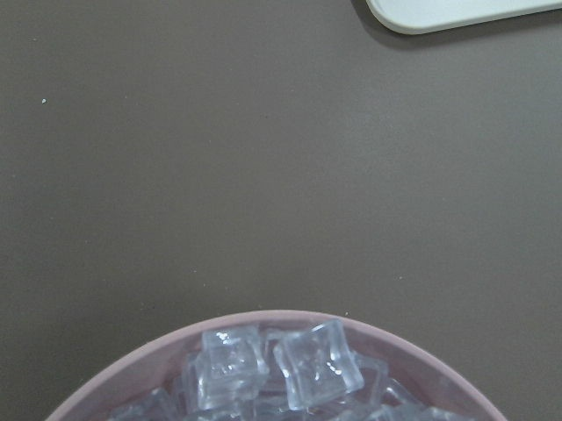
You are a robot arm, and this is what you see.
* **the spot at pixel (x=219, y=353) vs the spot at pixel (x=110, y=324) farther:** spot at pixel (x=110, y=324)
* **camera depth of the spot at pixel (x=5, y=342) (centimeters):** 22.9
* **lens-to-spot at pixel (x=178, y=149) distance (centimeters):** 28.2
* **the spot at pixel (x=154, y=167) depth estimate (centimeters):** 27.6
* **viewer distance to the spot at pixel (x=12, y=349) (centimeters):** 22.8
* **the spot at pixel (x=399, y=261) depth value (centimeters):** 26.0
